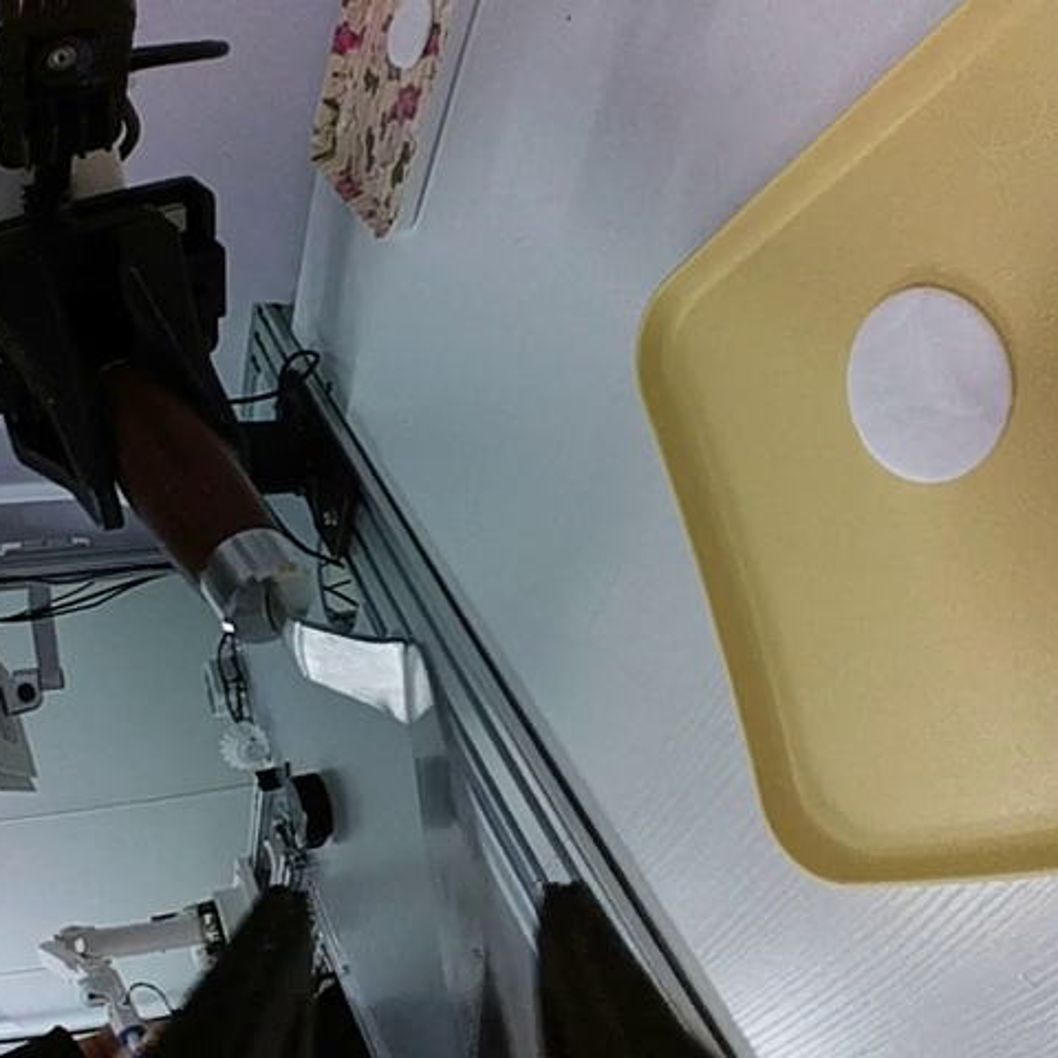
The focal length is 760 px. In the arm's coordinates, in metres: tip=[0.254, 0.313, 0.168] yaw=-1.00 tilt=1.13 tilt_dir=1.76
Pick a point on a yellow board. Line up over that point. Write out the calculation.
Yellow board: pixel (940, 644)
Where the gripper would land: (984, 677)
Gap right in the image ≈ -0.016 m
Gap up in the image ≈ 0.007 m
Image right, in the arm's axes = (cos(yaw), sin(yaw)) = (cos(-1.00), sin(-1.00)) = (0.540, -0.841)
Image up, in the arm's axes = (-sin(yaw), cos(yaw)) = (0.841, 0.540)
Move = gap right × image right + gap up × image up = -0.016 × (0.540, -0.841) + 0.007 × (0.841, 0.540) = (-0.003, 0.017) m
Target = tip + move = (0.254, 0.313) + (-0.003, 0.017) = (0.251, 0.330) m
Length of the move = √((-0.003)² + 0.017²) = 0.017 m
Lined up before moving (within 0.02 m)? 0.017 < 0.02, so yes
